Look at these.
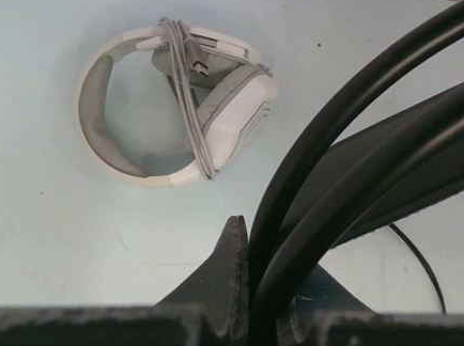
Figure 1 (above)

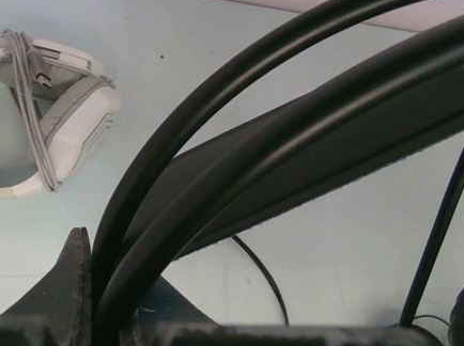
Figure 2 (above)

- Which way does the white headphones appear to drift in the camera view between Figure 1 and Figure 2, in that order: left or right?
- Left
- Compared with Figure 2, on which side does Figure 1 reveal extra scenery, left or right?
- Left
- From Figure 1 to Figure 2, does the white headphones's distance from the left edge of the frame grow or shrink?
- Shrink
